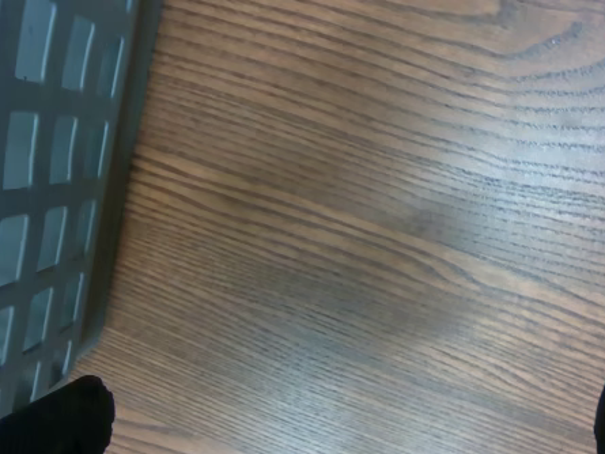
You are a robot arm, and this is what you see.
tool tip to the grey plastic basket at (18, 61), distance please
Give it in cm. A rough figure will do. Answer in JSON.
=> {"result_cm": 14}
